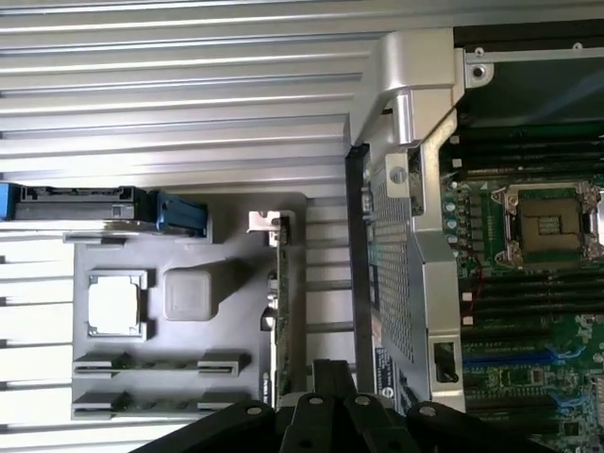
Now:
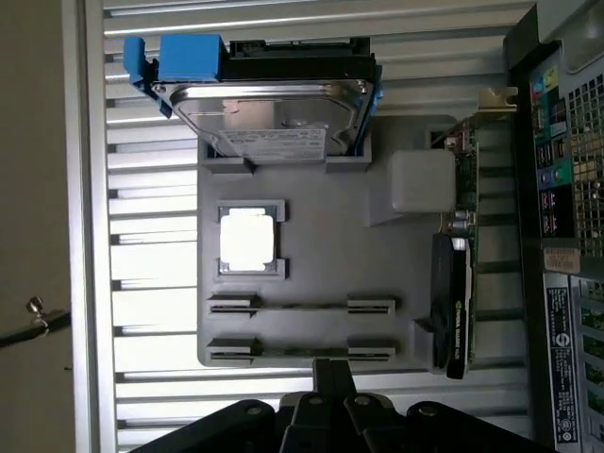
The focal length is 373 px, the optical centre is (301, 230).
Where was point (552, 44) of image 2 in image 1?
[364, 145]
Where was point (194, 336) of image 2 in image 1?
[70, 390]
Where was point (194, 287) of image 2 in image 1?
[71, 344]
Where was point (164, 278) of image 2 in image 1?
[45, 336]
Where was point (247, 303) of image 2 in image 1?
[109, 364]
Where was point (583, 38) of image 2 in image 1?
[384, 142]
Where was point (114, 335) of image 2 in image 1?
[1, 389]
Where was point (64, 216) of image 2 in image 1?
hidden
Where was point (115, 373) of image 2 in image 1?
out of view
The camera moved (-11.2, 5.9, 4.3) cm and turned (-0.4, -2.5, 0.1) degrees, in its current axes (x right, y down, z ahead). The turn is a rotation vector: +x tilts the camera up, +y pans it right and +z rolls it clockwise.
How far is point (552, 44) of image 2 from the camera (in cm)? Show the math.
Match in image 1: (364, 145)
Lens distortion: small
Without the rotation = (364, 145) rotated by (0.4, 2.5, -0.1) degrees = (381, 141)
Shift in x = 381 - 552 = -171 px
Pixels from centre = 381 - 301 = 80 px
Depth = (focal length * move right - pixels from centre * move ahead) / shift = (373 * (-11.2) - 80 * 4.3) / (-171) = (-4177.6 - 344) / (-171) = -4521.6 / (-171) = 26.4 cm
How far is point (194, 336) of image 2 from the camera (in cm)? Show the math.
Match in image 1: (70, 390)
Lens distortion: small
Without the rotation = (70, 390) rotated by (0.4, 2.5, -0.1) degrees = (93, 383)
Shift in x = 93 - 194 = -101 px
Pixels from centre = 93 - 301 = -208 px
Depth = (focal length * move right - pixels from centre * move ahead) / shift = (373 * (-11.2) - (-208) * 4.3) / (-101) = (-4177.6 - (-894.4)) / (-101) = -3283.2 / (-101) = 32.5 cm
